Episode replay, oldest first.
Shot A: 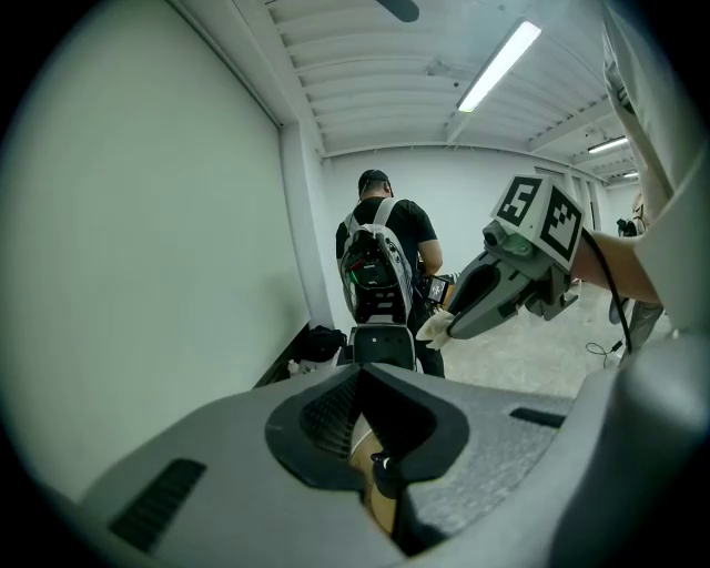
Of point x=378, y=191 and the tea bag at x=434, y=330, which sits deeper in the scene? Farther: point x=378, y=191
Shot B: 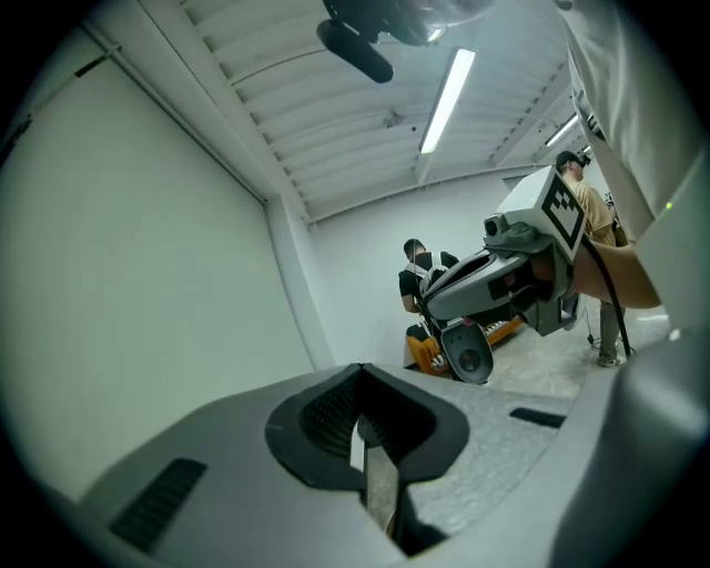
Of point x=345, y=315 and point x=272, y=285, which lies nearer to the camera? Point x=272, y=285 is closer to the camera.
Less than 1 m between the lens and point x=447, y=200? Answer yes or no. No
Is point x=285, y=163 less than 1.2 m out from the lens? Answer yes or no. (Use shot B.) No
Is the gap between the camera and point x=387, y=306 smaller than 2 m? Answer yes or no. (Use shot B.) No
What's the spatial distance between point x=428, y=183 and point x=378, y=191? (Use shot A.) approx 2.00 m
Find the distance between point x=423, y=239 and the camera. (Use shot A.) The camera is 0.77 m from point x=423, y=239.
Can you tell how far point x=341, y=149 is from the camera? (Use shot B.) It's 1.76 m away.
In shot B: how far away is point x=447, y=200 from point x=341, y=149 2.07 m
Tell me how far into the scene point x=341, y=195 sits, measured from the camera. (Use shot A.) Somewhere near 2.38 m.
